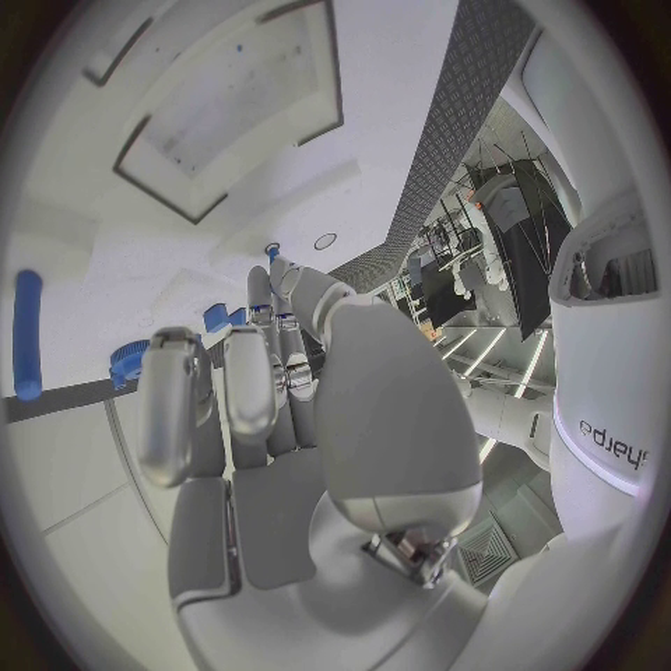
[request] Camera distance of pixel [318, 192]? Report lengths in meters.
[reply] 0.107
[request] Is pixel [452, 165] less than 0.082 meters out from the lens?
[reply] no
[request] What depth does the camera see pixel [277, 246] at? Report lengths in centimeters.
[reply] 13.6
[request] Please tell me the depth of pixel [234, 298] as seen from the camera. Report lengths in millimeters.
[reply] 172
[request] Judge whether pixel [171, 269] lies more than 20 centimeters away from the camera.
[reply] no
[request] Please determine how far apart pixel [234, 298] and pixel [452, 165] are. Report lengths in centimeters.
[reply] 24.4
